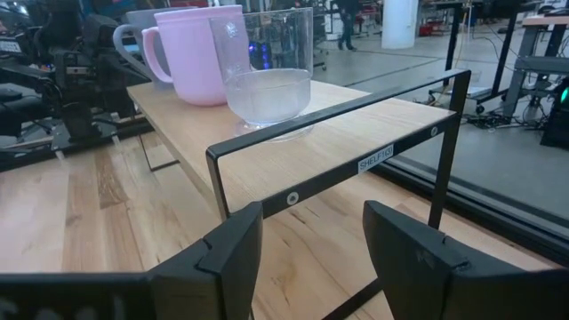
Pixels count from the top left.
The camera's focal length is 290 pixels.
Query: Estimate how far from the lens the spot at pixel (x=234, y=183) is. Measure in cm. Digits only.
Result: 16.2
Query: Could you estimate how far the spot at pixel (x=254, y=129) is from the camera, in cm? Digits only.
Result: 21.9
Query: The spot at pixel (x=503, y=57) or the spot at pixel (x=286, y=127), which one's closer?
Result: spot at pixel (x=286, y=127)
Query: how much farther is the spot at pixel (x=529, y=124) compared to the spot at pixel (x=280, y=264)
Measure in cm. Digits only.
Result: 225.9
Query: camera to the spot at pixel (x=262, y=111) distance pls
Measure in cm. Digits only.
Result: 21.2
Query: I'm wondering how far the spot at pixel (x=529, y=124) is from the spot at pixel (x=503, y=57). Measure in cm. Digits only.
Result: 74.5
